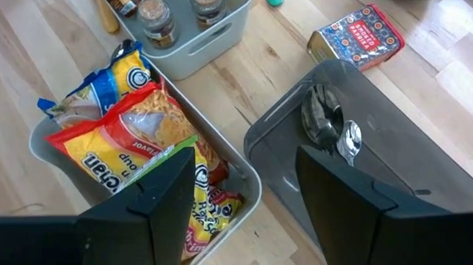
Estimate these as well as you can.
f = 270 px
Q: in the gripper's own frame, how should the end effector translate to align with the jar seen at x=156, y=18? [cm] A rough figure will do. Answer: left 9, up 5
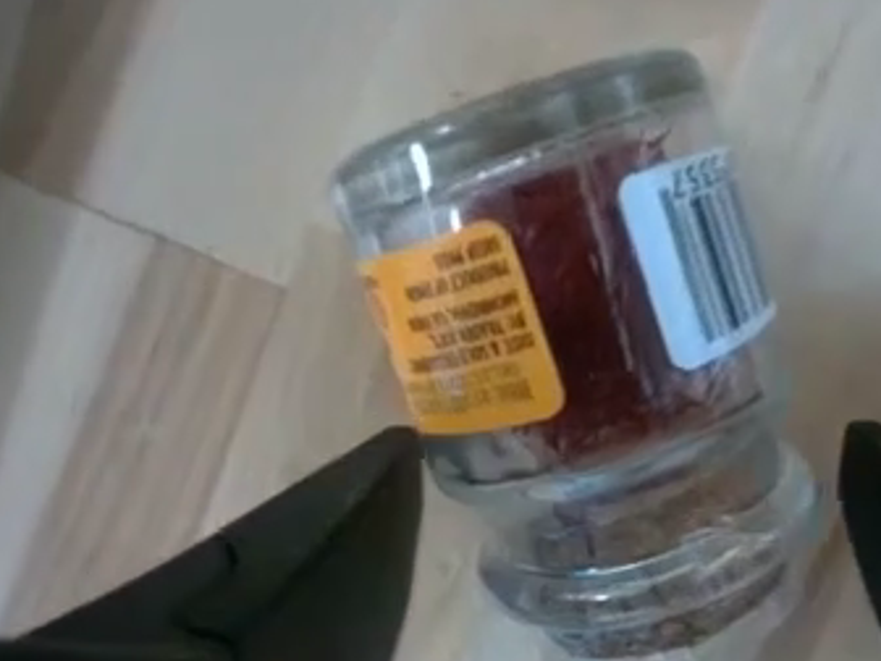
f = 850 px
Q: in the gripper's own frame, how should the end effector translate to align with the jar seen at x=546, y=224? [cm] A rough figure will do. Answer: left 1, up 4
